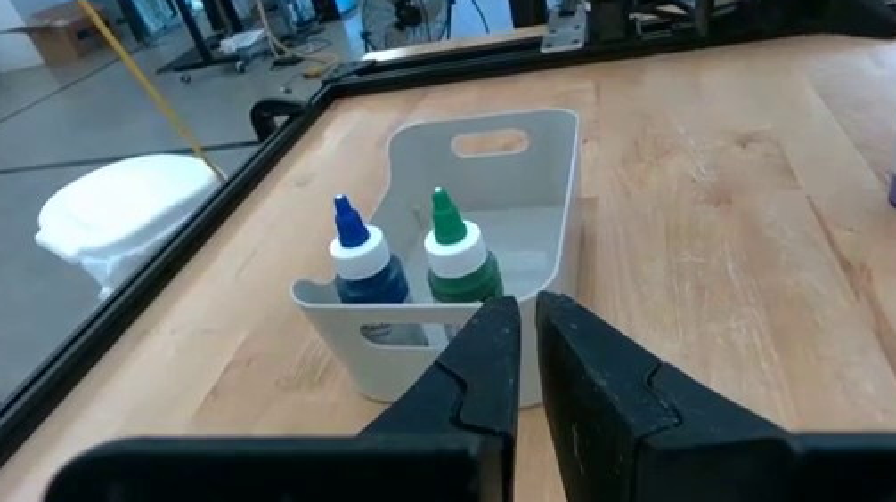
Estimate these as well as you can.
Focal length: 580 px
Operator: Is the green-tipped bottle near x=465, y=280 too wide for a parallel gripper with a 2 inches stroke? Yes or no?
Robot: no
Operator: camera frame: the location of the green-tipped bottle near x=465, y=280 relative to the blue-tipped bottle near x=369, y=271, as left/right, up/down, forward/back distances?
Robot: 1.8 inches to the right, 0.1 inches down and 0.5 inches back
